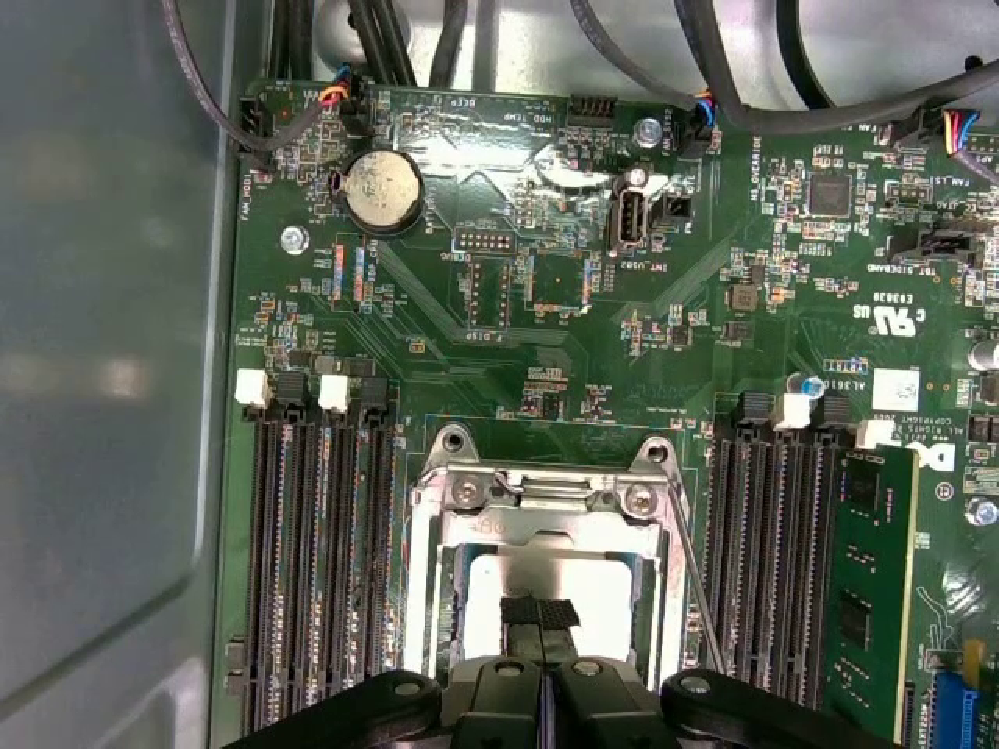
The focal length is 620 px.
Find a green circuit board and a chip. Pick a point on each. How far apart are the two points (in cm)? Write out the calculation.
Green circuit board: at (504, 320), depth ≈ 16.9 cm
Chip: at (831, 191), depth ≈ 17.0 cm
Difference across the image ≈ 9.7 cm
Depth difference = 17.0 - 16.9 = 0.1 cm
Distance = √(difference across the image² + depth difference²) = √(9.7² + 0.1²) = 9.7 cm
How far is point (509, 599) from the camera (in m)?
0.152
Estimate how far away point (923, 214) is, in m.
0.171
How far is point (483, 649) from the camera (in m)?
0.156
